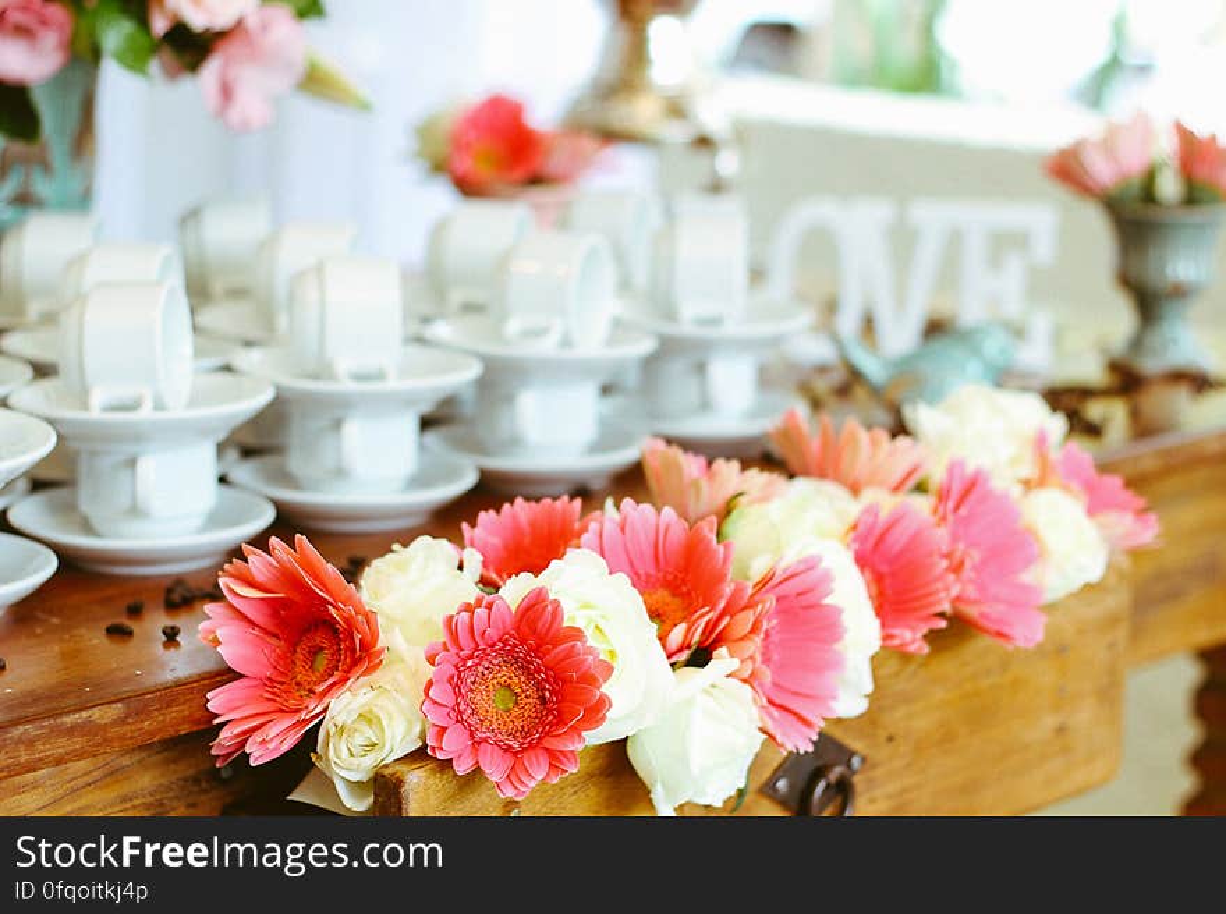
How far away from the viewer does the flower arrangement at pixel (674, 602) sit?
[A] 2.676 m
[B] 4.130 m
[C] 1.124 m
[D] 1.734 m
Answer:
C
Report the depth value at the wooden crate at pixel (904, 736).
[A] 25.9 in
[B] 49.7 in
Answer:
B
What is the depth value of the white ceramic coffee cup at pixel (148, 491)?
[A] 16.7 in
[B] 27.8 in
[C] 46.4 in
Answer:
C
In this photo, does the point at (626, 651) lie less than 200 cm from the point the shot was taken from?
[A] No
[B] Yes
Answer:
B
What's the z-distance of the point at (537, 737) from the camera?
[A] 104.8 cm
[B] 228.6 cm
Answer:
A
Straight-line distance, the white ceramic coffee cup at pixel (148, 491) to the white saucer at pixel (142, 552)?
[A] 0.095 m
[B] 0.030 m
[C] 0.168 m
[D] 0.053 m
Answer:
B
